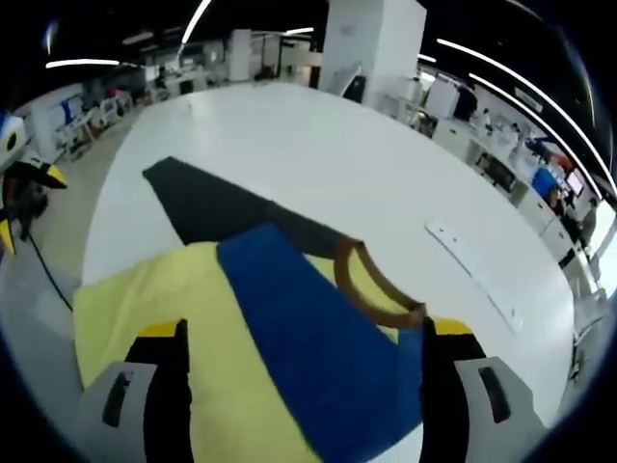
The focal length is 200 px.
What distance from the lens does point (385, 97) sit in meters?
2.136

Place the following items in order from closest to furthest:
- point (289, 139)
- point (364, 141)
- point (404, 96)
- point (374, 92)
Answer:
point (289, 139) → point (364, 141) → point (404, 96) → point (374, 92)

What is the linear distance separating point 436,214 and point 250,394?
420 millimetres

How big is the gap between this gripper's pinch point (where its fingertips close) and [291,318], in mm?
82

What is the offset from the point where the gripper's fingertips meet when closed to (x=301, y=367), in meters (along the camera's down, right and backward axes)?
(0.073, -0.015, -0.036)

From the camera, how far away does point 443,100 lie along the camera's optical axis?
4.656 ft

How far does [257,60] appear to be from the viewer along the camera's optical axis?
4.180m

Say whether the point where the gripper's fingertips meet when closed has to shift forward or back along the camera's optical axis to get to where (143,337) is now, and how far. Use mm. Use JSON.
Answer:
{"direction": "back", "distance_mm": 63}

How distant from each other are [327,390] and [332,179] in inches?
13.40

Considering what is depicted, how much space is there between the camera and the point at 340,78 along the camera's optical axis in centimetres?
115.7

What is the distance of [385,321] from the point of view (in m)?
0.200

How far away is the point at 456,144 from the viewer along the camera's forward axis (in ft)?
4.912

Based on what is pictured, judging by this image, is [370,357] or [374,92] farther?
[374,92]

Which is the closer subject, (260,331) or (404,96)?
(260,331)

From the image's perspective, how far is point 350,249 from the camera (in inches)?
10.42

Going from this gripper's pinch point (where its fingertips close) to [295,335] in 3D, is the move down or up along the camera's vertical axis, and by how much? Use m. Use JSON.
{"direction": "down", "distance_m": 0.047}

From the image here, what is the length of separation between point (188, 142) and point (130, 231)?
33.8 cm

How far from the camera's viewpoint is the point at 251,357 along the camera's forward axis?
0.546ft

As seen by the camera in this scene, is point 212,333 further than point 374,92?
No

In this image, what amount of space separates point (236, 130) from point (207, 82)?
216.09 inches

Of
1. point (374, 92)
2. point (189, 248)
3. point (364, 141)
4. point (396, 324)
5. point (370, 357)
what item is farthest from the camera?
point (374, 92)

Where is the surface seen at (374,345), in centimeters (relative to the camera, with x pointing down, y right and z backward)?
(11.8, 7.2, -18.1)

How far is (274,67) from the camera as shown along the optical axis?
14.615 feet

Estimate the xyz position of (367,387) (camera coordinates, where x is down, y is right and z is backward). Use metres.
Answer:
(0.150, 0.061, -0.149)

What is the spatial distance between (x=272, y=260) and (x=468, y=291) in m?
0.299

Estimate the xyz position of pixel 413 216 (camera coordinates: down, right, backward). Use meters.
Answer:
(-0.029, 0.197, -0.336)

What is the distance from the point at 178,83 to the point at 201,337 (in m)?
5.898
